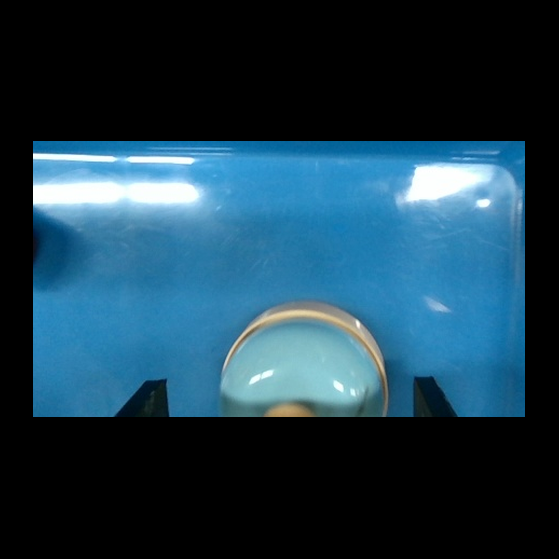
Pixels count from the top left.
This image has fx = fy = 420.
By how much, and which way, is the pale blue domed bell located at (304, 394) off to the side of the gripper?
right 0.6 cm
